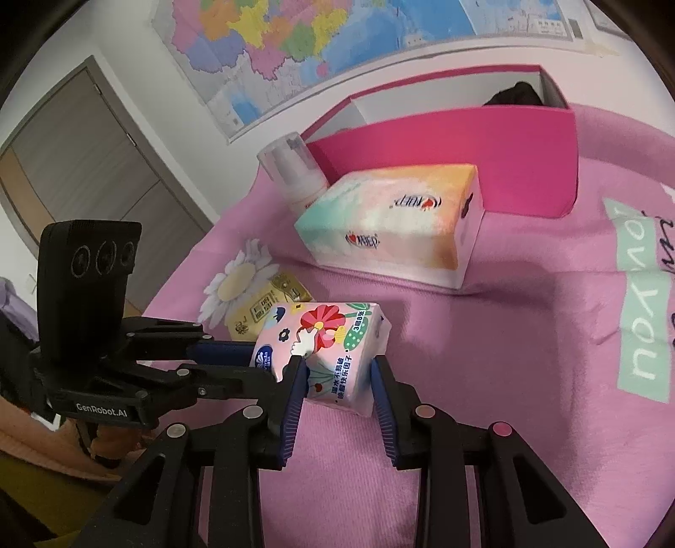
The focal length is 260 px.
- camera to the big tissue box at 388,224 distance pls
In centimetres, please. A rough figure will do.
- 15 cm from the camera.
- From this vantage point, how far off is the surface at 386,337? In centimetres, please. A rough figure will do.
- Somewhere near 13 cm.
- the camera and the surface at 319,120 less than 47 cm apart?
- yes
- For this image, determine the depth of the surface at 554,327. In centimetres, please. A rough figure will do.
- Depth: 11 cm.
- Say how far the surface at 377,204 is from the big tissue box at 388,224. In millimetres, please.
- Close to 21 mm.
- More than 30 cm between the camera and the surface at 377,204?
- no
